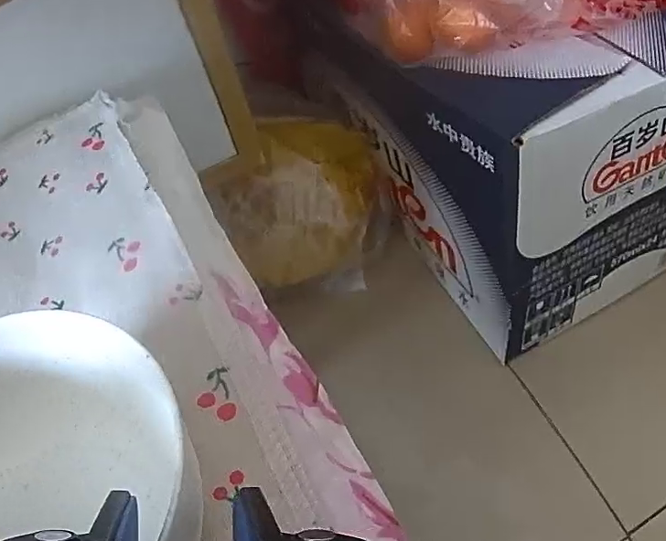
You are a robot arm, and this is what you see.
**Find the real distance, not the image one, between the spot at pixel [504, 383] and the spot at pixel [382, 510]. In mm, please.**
374 mm

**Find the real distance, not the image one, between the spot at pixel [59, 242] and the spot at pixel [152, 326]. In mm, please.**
74 mm

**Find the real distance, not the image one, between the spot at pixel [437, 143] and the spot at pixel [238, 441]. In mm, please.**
313 mm

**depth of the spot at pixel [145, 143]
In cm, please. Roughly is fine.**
30 cm

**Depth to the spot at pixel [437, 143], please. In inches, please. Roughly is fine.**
18 in

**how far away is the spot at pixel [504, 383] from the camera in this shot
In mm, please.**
545 mm

